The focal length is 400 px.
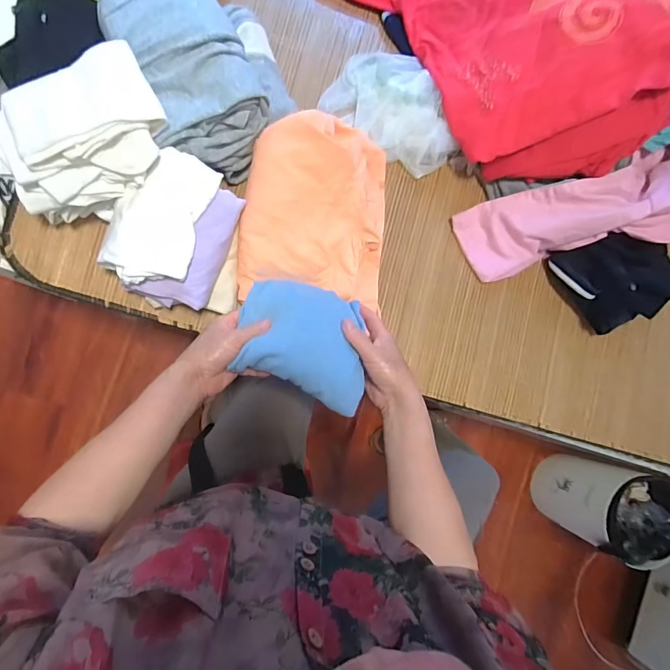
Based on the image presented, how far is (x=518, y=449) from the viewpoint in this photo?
119.8 cm

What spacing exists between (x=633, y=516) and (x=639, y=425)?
391mm

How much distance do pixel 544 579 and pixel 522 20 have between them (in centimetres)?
135.4

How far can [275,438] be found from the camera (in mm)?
570

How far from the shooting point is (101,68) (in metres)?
0.47

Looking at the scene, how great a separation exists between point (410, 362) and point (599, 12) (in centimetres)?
55.5

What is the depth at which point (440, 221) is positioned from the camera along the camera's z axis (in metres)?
0.74

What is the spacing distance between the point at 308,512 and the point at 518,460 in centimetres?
101.2

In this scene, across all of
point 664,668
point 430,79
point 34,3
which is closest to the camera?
point 34,3

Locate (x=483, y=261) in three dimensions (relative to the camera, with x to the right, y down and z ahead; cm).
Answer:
(25.6, -12.6, 74.0)

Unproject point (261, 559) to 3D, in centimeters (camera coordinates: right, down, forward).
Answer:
(-6.0, 18.3, 31.3)

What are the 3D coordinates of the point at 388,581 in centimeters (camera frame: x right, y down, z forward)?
(4.2, 20.2, 32.4)

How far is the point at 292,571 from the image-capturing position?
0.31 meters

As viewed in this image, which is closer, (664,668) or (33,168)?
(33,168)

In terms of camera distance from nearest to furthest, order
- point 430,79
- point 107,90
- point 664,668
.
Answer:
point 107,90 < point 430,79 < point 664,668

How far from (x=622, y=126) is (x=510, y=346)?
14.25 inches

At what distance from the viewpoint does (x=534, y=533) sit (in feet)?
3.95

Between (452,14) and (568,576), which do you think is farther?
(568,576)

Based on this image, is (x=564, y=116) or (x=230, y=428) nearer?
(x=230, y=428)

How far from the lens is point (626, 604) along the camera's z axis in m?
1.19

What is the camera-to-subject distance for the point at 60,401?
3.102 ft

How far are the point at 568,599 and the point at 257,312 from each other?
4.355ft

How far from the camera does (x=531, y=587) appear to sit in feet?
3.99
